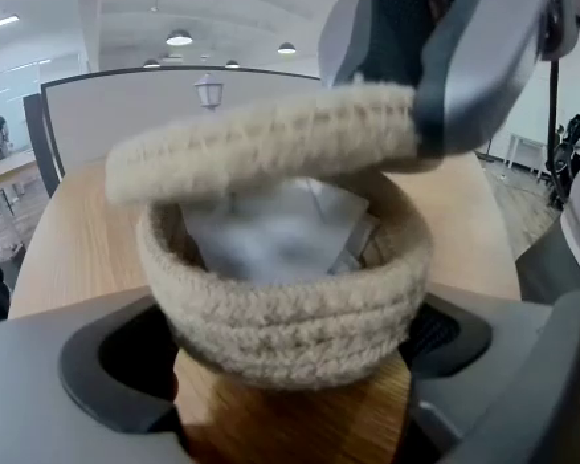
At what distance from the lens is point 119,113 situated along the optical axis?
16.18 inches

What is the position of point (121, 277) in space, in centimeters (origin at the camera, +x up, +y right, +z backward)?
(-4.2, -13.2, -13.3)

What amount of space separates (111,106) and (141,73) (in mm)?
134

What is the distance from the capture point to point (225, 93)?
61.8 cm

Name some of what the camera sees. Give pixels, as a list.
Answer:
- woven rope box [289,304]

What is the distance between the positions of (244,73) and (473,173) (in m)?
0.84

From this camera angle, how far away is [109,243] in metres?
0.16

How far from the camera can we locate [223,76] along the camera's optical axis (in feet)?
1.89

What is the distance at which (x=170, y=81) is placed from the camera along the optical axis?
464mm

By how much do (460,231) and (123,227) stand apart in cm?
36.7

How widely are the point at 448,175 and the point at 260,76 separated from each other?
79.9cm

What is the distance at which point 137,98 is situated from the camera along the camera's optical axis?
424 millimetres

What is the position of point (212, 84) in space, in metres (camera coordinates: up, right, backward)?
(0.356, -0.196, -0.387)

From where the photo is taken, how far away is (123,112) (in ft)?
1.37

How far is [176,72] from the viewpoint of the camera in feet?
1.51
